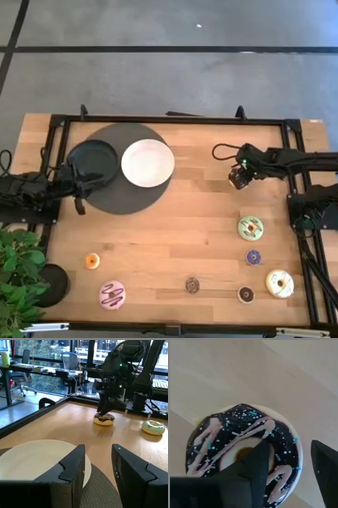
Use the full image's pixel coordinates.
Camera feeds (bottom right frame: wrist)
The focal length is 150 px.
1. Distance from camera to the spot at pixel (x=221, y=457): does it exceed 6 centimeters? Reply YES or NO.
YES
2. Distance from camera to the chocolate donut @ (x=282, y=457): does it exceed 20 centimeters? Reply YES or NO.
NO
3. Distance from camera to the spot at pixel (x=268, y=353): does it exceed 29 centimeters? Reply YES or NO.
NO
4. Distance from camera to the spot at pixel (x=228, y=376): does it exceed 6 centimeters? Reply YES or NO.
YES
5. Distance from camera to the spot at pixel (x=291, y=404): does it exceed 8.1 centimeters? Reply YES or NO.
YES
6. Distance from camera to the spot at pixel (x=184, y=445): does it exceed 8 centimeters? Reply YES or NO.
YES
